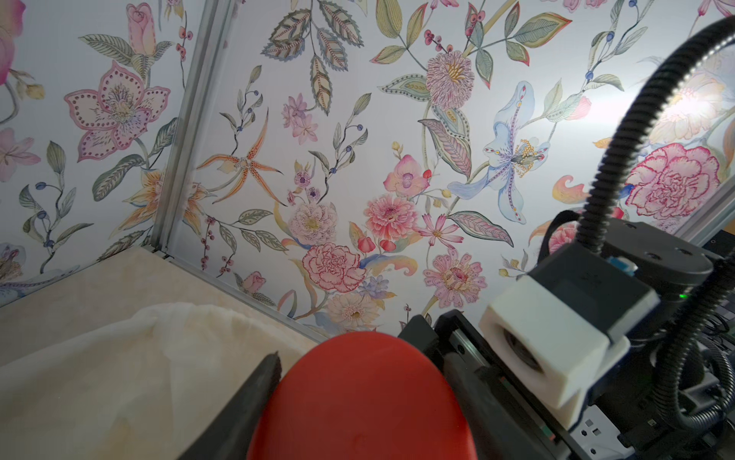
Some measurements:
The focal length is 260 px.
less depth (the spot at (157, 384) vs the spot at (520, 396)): the spot at (520, 396)
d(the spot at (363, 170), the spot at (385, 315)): 14 in
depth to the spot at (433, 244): 24 in
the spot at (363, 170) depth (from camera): 23 in
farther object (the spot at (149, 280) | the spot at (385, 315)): the spot at (385, 315)
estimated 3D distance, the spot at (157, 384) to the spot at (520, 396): 10 in
